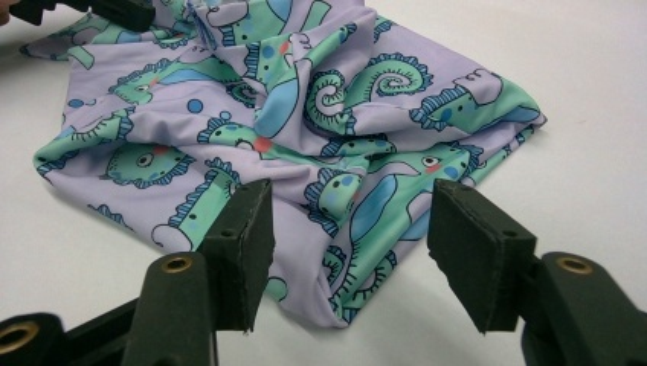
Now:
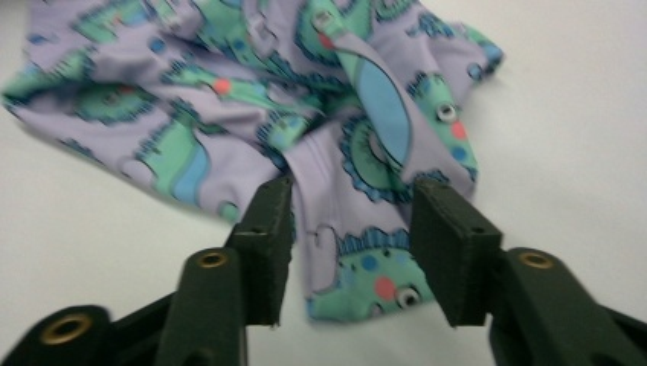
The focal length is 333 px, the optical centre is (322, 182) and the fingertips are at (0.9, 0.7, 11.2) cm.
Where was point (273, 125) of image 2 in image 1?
[325, 184]
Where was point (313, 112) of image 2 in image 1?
[360, 168]
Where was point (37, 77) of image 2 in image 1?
[71, 137]
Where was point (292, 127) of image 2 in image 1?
[344, 185]
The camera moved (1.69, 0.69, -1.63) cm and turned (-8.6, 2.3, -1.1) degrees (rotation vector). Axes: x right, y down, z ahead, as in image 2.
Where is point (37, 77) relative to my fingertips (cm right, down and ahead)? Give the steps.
In image 1: (71, 137)
Lens distortion: small
Without the rotation = (71, 137) rotated by (8.6, -2.3, 1.1) degrees = (42, 77)
Parallax in x = 42 - 37 = 5 px, too small to triangulate
Estimated depth ≈ 16.4 cm
Right of the camera ≈ -14.2 cm
Down from the camera ≈ -5.3 cm
Offset = (right, down, depth) - fingertips = (-14.2, -5.3, 16.4) - (0.9, 0.7, 11.2) = (-15.1, -6.0, 5.2) cm
Is that point where the fingertips would close? no
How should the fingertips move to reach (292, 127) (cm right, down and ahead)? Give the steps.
In image 1: (344, 185)
Lens distortion: small
Without the rotation = (344, 185) rotated by (8.6, -2.3, 1.1) degrees = (331, 135)
Parallax in x = 331 - 292 = 39 px
Pixels from centre = 331 - 322 = 9 px
Depth = (focal length × move right - pixels from centre × move ahead) / parallax = (333 × 1.69 - 9 × (-1.63)) / 39 = (562.77 - (-14.67)) / 39 = 577.44 / 39 = 14.8 cm
Right of the camera = (x - centre x) × depth / focal length = (292 - 322) × 14.8 / 333 = -1.3 cm
Down from the camera = (y - centre y) × depth / focal length = (127 - 182) × 14.8 / 333 = -2.4 cm
Offset = (right, down, depth) - fingertips = (-1.3, -2.4, 14.8) - (0.9, 0.7, 11.2) = (-2.2, -3.1, 3.6) cm
Is that point where the fingertips would close? no
